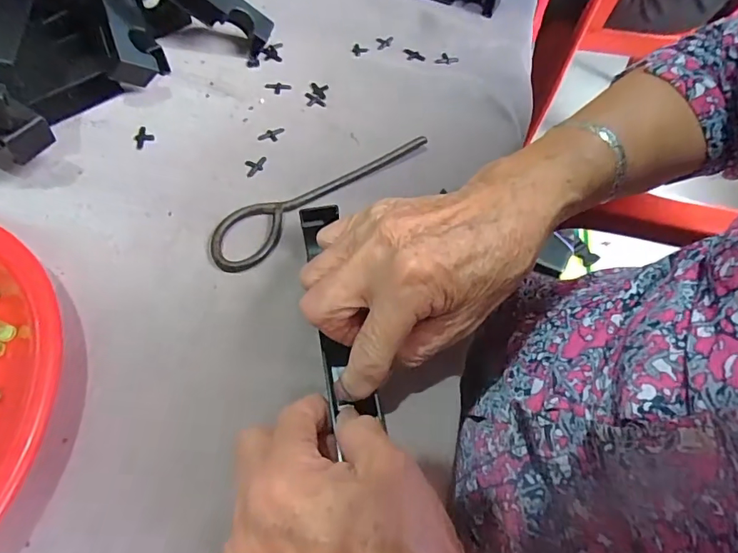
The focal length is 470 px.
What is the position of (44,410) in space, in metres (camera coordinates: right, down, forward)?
(-0.173, 0.071, 0.248)

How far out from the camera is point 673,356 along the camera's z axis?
218mm

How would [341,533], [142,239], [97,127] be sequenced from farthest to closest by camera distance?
1. [97,127]
2. [142,239]
3. [341,533]

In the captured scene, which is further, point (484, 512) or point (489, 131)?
point (489, 131)

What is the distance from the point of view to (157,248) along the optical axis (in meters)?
0.304

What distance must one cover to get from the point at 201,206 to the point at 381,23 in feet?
0.840

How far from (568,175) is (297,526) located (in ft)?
0.676

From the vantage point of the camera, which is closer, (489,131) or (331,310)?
(331,310)

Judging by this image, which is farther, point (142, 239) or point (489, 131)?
point (489, 131)

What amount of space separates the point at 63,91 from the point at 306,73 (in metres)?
0.185

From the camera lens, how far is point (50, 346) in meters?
0.264

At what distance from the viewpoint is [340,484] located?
0.171 metres

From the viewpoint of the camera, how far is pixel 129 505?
226 mm

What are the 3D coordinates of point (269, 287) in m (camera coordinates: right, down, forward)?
(-0.062, 0.007, 0.289)

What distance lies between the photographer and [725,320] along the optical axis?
0.204 metres

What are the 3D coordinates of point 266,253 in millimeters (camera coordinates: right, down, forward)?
(-66, -15, 300)

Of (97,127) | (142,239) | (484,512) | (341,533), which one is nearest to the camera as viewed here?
(341,533)

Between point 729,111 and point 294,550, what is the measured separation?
1.096 feet

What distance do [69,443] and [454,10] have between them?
18.69 inches

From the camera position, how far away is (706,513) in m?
0.181

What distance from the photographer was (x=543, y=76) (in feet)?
3.043

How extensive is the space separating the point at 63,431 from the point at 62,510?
0.129 ft

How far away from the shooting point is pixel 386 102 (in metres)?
0.383
